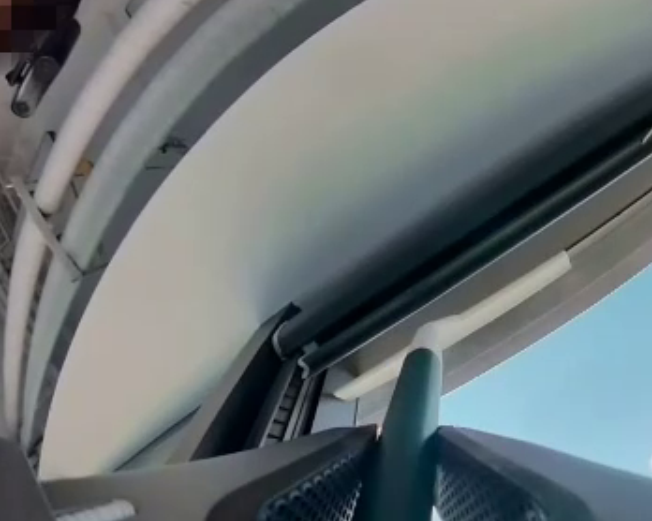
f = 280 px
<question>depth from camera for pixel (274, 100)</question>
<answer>Approximately 12.9 in.</answer>
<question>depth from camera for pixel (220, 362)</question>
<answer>Approximately 18.7 in.</answer>
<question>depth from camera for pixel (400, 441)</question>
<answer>Approximately 3.7 in.</answer>
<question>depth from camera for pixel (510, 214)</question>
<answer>Approximately 7.7 in.</answer>
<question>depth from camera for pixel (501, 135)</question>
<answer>Approximately 11.0 in.</answer>
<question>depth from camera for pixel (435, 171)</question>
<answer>Approximately 12.2 in.</answer>
